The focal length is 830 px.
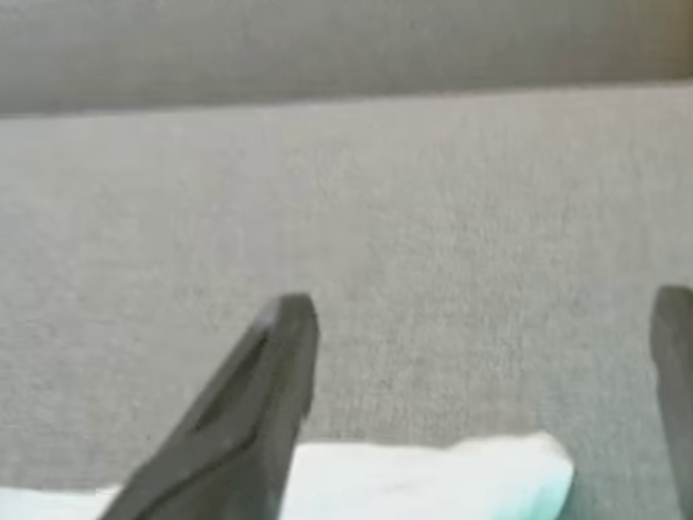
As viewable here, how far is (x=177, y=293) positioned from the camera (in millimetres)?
219

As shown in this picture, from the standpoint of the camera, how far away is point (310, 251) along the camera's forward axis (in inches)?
8.65

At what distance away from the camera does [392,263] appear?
0.690 ft

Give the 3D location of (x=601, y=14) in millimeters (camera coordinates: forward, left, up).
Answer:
(401, -128, 124)

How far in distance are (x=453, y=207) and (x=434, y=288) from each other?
0.03 m

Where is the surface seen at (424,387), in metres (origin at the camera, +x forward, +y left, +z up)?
(0.181, -0.017, -0.028)

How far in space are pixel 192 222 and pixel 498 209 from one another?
0.278 feet

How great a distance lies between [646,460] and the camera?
15.8cm

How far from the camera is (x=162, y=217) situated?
9.57 inches

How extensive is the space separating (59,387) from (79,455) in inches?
0.84

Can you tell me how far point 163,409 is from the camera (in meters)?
0.19

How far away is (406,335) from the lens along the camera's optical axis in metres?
0.19

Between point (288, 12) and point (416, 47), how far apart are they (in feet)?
0.21

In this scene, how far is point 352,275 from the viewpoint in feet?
0.69

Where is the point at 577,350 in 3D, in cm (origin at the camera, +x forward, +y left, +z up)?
(17.9, -5.1, -2.0)

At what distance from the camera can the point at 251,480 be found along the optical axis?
0.280ft
